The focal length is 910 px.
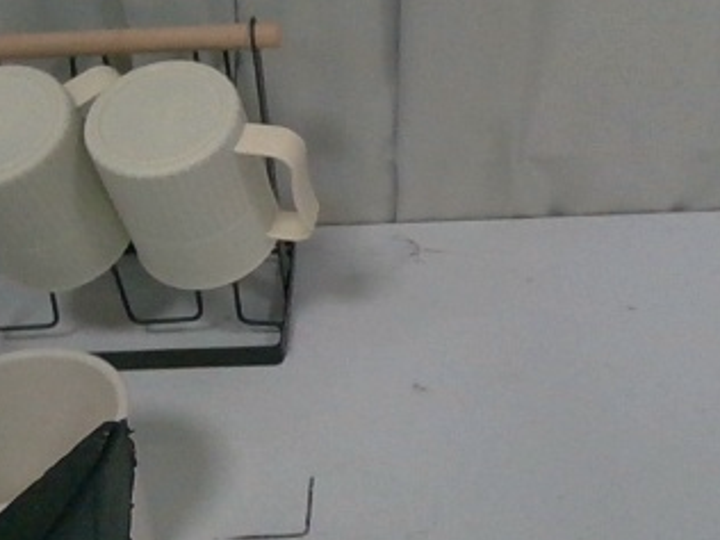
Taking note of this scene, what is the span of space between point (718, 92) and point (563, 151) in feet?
0.341

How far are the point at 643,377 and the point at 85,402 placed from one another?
291 millimetres

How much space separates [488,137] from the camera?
0.581 meters

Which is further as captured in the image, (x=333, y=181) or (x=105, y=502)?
(x=333, y=181)

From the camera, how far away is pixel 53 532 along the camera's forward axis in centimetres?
8.2

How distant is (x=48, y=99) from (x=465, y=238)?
0.972 feet

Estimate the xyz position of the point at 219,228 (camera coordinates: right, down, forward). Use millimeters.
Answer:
(-68, -20, 447)

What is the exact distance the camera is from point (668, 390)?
487 mm

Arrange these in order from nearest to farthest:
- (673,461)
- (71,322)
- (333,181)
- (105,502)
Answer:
(105,502), (673,461), (71,322), (333,181)

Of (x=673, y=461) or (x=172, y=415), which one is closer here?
(x=673, y=461)

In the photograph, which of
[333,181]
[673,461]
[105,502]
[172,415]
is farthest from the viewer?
[333,181]

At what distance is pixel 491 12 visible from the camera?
20.52 inches

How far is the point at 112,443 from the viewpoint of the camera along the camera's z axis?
0.316ft

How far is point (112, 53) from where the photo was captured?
0.471 m

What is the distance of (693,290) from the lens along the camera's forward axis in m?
0.558

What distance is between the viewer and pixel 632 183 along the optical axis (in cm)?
61.1

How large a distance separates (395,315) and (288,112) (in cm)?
14.4

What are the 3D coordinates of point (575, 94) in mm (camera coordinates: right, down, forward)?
(136, -111, 562)

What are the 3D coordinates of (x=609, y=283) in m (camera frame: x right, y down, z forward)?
(0.157, 0.008, 0.566)

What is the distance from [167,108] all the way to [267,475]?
183 millimetres

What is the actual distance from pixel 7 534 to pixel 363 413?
40.6 centimetres

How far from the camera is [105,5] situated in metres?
0.530

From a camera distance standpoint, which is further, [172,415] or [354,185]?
[354,185]
